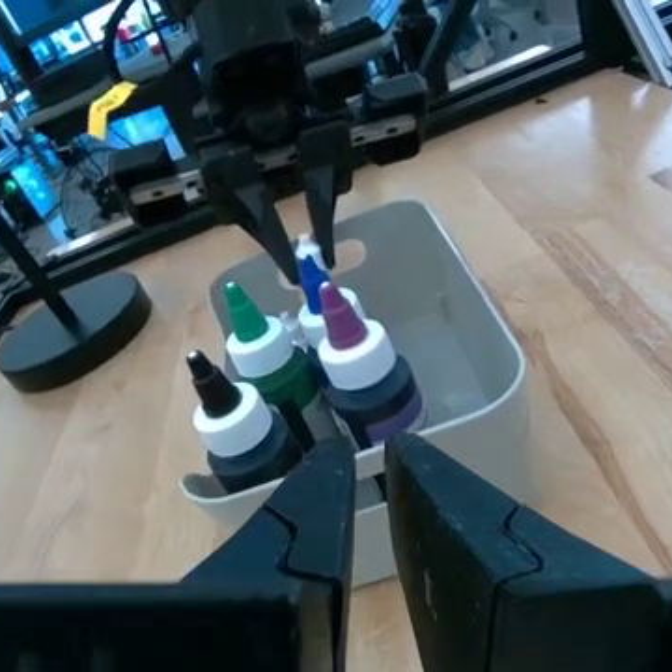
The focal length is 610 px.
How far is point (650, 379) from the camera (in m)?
0.30
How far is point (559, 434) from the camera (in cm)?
29.5
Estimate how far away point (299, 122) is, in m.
0.34
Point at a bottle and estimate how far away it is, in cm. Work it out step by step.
Position in the image: (254, 450)
Edge pixels: (201, 436), (262, 399)
Span in the image = sqrt((262 - 201)^2 + (436 - 399)^2) = 71 px
Real span: about 2.8 cm
Distance from the camera = focal length * real span / span in the image = 610 * 2.8 / 71 = 24.1 cm
